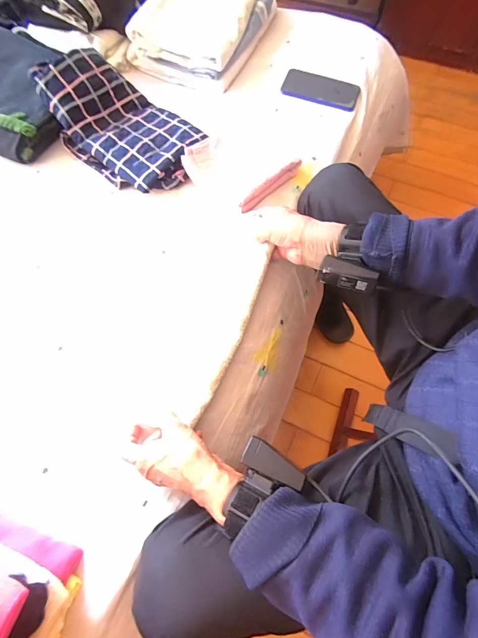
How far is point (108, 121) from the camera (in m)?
0.589
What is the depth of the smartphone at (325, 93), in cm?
72.2
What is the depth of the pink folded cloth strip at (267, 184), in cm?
59.8
